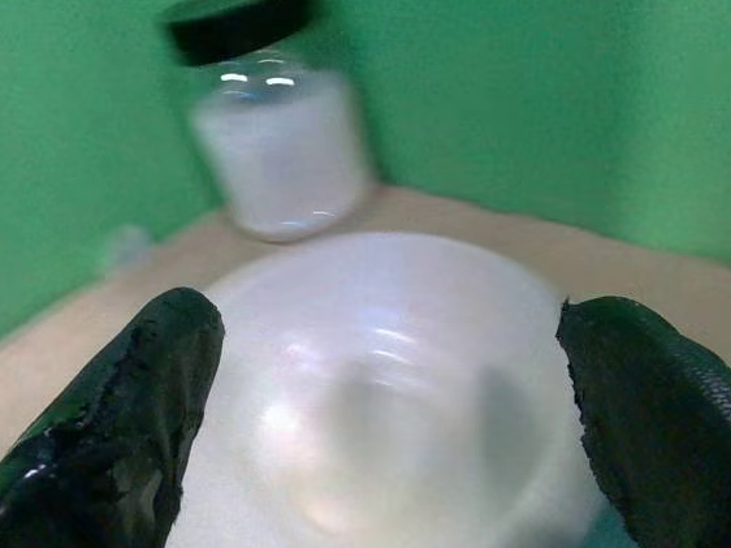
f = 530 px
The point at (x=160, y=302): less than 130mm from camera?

Yes.

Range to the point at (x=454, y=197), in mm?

345mm from the camera.

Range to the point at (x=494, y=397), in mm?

The camera is 184mm from the point at (x=494, y=397).

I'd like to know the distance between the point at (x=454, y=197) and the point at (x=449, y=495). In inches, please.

8.3in or so.

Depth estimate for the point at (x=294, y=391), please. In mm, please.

222mm from the camera.

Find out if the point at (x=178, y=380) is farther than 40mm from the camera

Yes.

